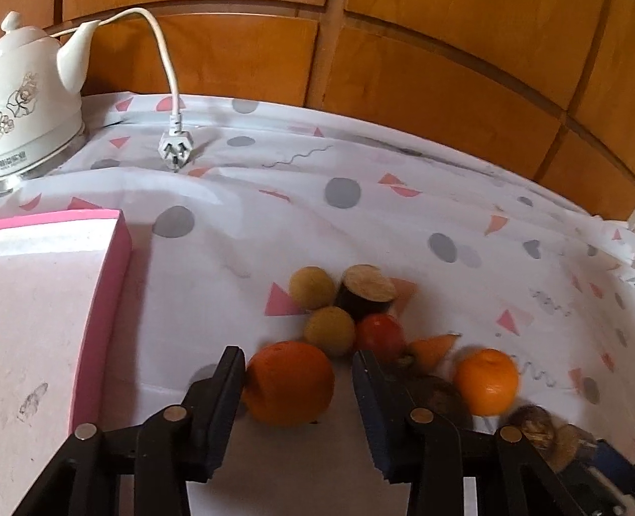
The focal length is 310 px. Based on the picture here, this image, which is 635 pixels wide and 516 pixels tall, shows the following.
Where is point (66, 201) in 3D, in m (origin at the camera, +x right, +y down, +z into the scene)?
(-0.196, -0.048, 0.181)

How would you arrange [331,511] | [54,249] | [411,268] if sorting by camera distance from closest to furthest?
[331,511], [54,249], [411,268]

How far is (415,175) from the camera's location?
0.327m

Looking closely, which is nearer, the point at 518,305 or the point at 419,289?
the point at 419,289

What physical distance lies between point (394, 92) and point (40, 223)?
1.274 ft

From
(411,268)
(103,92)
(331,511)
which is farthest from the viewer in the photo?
(103,92)

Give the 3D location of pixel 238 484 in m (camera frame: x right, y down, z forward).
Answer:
(-0.031, 0.093, 0.099)

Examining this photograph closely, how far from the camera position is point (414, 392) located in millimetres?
129

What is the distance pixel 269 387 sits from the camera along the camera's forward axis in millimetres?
107

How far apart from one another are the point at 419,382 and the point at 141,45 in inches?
17.43

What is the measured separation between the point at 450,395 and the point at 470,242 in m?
0.179

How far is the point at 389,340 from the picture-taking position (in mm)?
150

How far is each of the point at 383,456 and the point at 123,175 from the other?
0.243 m

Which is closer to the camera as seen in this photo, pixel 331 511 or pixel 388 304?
pixel 331 511

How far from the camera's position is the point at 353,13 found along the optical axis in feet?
0.896

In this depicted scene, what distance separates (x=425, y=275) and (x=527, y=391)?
0.118 meters

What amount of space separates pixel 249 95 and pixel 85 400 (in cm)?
36.1

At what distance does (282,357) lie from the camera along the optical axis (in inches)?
4.51

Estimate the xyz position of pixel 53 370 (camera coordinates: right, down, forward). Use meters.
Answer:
(-0.132, 0.055, 0.104)

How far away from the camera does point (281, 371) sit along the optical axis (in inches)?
4.31

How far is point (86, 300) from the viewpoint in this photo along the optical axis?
13.7cm

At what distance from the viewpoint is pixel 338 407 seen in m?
0.136

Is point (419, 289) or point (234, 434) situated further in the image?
point (419, 289)
